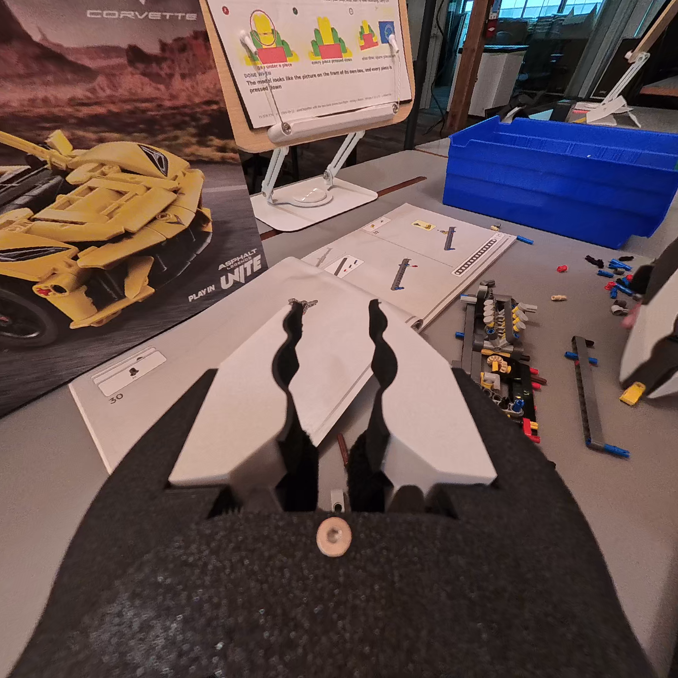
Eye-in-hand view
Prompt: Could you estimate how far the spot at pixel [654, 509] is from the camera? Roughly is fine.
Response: 18 cm

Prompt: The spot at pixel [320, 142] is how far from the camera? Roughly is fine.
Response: 342 cm

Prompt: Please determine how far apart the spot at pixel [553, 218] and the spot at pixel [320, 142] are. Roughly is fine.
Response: 375 cm

